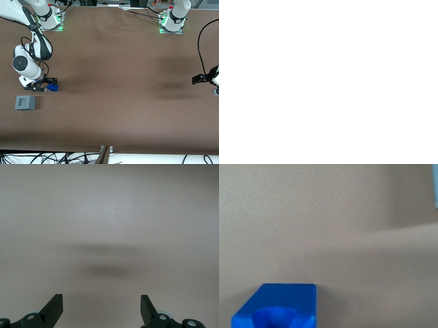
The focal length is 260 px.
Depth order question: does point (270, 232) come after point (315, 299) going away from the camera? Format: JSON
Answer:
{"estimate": true}
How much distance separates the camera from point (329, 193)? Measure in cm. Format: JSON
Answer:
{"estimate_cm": 21.3}
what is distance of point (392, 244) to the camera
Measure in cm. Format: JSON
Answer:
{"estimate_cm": 21.9}
